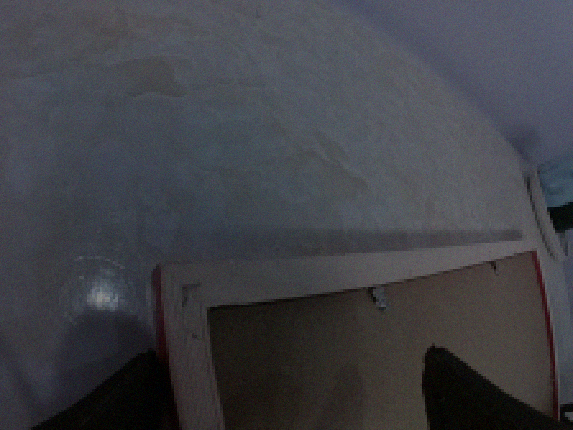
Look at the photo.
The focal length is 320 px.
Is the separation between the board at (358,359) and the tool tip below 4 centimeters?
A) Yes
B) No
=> B) No
